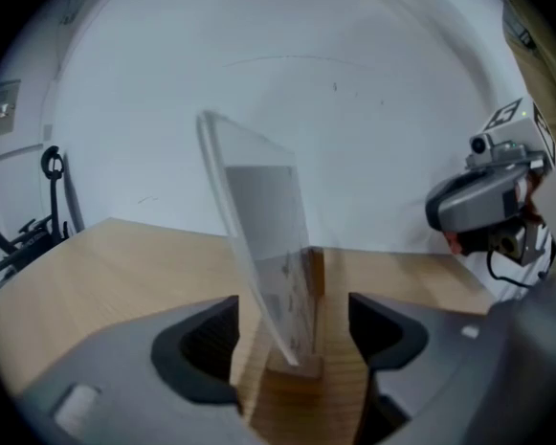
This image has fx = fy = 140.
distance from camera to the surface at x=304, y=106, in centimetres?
17.0 cm

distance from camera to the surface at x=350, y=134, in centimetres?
17.3 cm

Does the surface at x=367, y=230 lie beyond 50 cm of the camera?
No

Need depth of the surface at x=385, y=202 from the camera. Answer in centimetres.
19.7 cm

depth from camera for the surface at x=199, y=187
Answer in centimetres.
24.5 cm

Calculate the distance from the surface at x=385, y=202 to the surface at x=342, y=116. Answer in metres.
0.148 m

